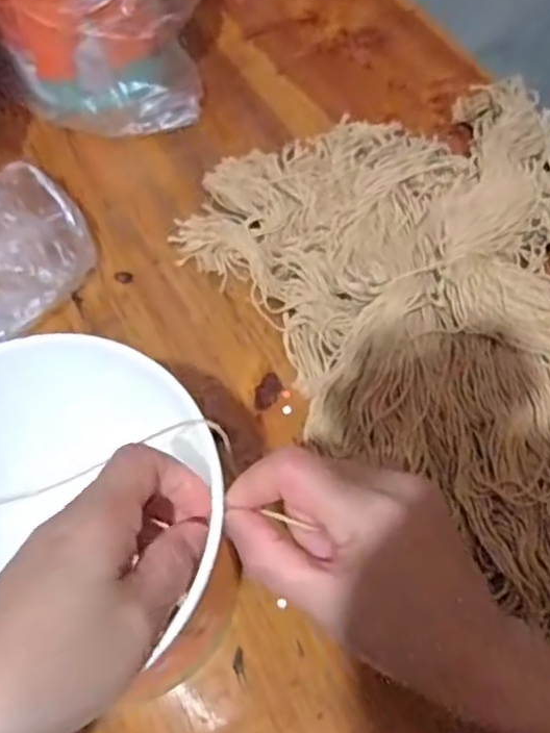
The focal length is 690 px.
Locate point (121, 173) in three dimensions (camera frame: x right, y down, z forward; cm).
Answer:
(-12.0, -15.1, 57.9)

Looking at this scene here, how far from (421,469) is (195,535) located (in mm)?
160

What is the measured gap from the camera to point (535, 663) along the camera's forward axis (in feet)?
1.102

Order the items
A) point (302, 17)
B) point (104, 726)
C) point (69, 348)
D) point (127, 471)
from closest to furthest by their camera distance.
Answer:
1. point (127, 471)
2. point (69, 348)
3. point (104, 726)
4. point (302, 17)

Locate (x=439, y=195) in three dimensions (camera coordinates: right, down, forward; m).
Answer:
(0.111, -0.111, 0.466)

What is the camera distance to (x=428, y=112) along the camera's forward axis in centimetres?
58.2

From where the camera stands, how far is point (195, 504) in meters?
0.292

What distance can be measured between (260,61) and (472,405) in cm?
39.0

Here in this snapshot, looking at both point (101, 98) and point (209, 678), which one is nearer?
point (209, 678)

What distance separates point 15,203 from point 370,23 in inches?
14.04

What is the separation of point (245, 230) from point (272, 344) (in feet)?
0.313

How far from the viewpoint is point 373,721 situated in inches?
13.58

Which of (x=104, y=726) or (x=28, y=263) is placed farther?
(x=28, y=263)

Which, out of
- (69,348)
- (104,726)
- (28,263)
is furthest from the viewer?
(28,263)

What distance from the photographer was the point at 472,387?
39.6 cm

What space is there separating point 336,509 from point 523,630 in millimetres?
163

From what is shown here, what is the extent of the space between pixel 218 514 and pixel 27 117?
18.42 inches

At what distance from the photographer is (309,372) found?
0.454 m

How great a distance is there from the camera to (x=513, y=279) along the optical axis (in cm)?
42.0

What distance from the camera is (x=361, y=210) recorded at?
474 mm

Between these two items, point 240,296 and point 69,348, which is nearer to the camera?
point 69,348

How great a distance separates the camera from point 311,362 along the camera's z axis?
0.456 m

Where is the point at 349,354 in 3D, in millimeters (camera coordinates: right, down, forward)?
(47, -5, 424)
